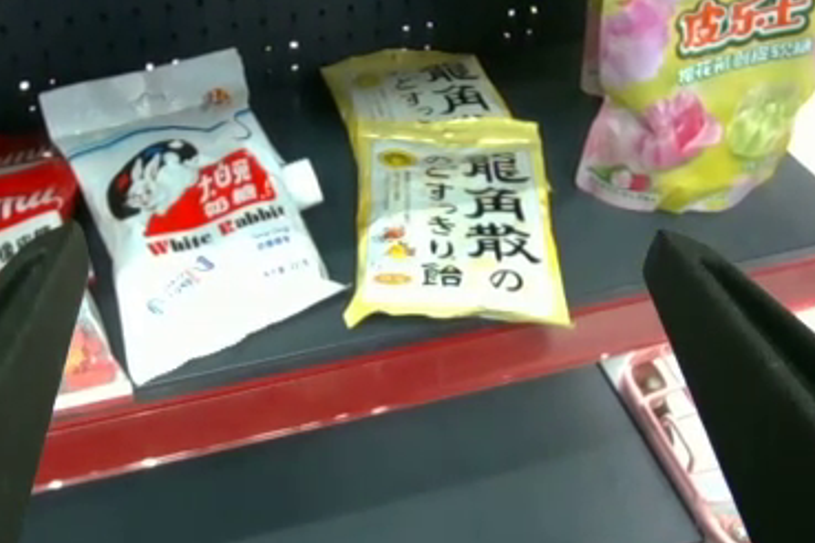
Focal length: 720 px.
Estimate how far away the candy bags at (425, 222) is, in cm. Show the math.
True span ≈ 12.3 cm
Edges: (357, 223), (550, 221)
Span in pixels = √((550 - 357)² + (223 - 221)²) = 193 px
Depth = focal length × true span / span in pixels = 720 × 12.3 / 193 = 45.9 cm
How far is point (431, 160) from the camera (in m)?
0.511
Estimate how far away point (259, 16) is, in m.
0.570
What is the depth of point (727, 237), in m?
0.493
